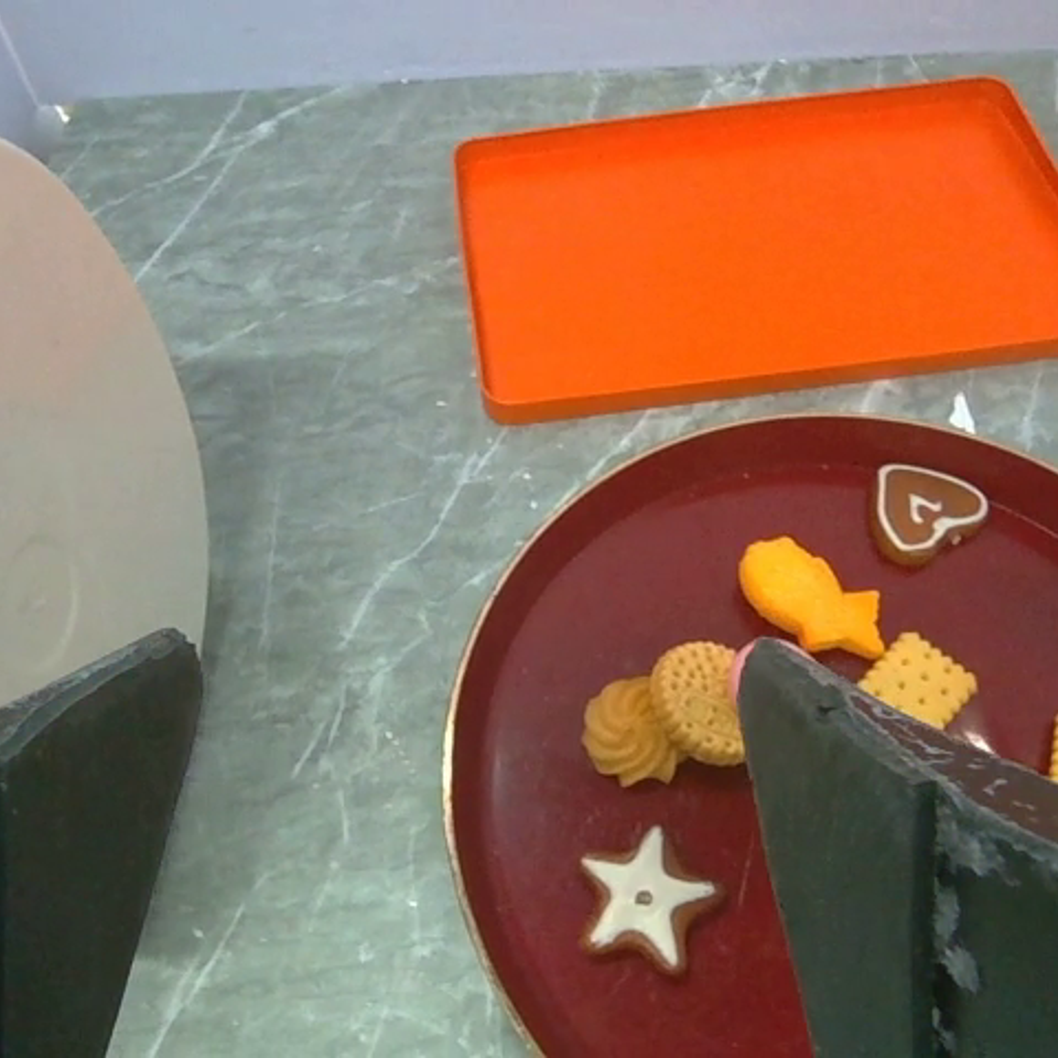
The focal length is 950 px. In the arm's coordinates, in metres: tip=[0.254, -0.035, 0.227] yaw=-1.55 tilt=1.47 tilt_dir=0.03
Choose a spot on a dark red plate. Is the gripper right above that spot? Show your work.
Dark red plate: pixel (620, 585)
Going straight down, the gripper lands at: (517, 927)
Error right in the picture ≈ 0.043 m
Error up in the picture ≈ 0.134 m
Picture right, in the arm's axes = (cos(yaw), sin(yaw)) = (cos(-1.55), sin(-1.55)) = (0.021, -1.000)
Picture up, in the arm's axes = (-sin(yaw), cos(yaw)) = (1.000, 0.021)
Move = error right × picture right + error up × picture up = 0.043 × (0.021, -1.000) + 0.134 × (1.000, 0.021) = (0.135, -0.040) m
Target = tip + move = (0.254, -0.035) + (0.135, -0.040) = (0.389, -0.075) m
Distance to move = √(0.135² + (-0.040)²) = 0.141 m
Lined up (within 0.02 m)? 0.141 ≥ 0.02, so no
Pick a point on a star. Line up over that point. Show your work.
Star: pixel (653, 898)
Going straight down, the gripper lands at: (517, 927)
Error right in the picture ≈ 0.046 m
Error up in the picture ≈ 0.007 m
Picture right, in the arm's axes = (cos(yaw), sin(yaw)) = (cos(-1.55), sin(-1.55)) = (0.021, -1.000)
Picture up, in the arm's axes = (-sin(yaw), cos(yaw)) = (1.000, 0.021)
Move = error right × picture right + error up × picture up = 0.046 × (0.021, -1.000) + 0.007 × (1.000, 0.021) = (0.008, -0.046) m
Target = tip + move = (0.254, -0.035) + (0.008, -0.046) = (0.262, -0.081) m
Distance to move = √(0.008² + (-0.046)²) = 0.047 m
Lined up before moving (within 0.02 m)? 0.047 ≥ 0.02, so no
